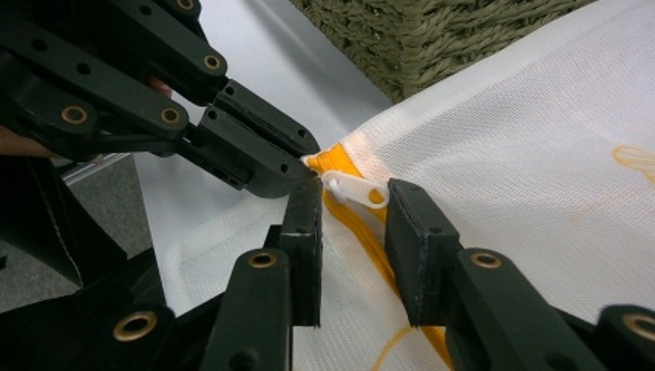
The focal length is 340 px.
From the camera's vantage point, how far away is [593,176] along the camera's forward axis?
11.6cm

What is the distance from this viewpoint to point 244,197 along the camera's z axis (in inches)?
5.70

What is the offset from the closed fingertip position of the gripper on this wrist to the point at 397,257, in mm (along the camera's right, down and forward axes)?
(8, 11, -31)

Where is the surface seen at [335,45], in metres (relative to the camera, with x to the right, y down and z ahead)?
(0.005, -0.078, 0.187)

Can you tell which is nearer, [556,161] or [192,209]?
[556,161]

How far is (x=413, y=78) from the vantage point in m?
0.13

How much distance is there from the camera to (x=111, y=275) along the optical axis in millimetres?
341

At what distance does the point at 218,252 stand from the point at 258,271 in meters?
0.08

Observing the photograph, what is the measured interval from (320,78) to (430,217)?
0.419 ft

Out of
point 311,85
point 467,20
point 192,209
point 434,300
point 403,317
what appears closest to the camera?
point 434,300

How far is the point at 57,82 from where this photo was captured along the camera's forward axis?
0.09 meters

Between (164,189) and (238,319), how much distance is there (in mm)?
127

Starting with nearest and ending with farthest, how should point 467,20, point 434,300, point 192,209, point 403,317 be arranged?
point 434,300, point 403,317, point 467,20, point 192,209

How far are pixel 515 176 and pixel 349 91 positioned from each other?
0.09 meters

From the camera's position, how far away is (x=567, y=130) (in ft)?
0.42

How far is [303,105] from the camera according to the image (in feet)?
0.56

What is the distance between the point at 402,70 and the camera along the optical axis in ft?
0.44

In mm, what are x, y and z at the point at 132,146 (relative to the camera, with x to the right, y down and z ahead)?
(-56, -11, 97)

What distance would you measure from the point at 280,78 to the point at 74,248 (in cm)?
28.3

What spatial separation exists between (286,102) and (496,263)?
13.7 cm

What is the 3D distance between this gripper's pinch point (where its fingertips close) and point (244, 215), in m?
0.05

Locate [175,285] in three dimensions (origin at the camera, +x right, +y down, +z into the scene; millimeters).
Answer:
(-58, 38, 127)

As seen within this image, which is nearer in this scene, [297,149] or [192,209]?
[297,149]

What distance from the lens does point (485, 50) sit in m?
0.14

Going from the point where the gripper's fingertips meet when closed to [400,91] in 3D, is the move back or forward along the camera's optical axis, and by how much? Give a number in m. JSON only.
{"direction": "forward", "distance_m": 0.031}

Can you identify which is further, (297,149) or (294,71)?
(294,71)

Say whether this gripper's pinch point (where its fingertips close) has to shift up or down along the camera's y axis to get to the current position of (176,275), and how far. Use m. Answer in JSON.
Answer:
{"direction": "down", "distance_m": 0.029}
